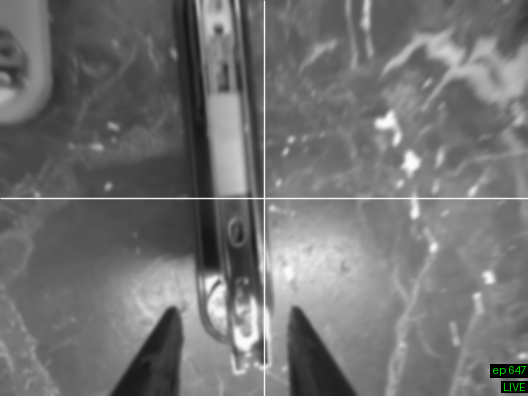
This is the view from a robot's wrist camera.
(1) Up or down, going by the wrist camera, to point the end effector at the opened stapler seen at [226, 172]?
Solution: up
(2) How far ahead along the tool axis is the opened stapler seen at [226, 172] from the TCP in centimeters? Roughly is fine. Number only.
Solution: 3
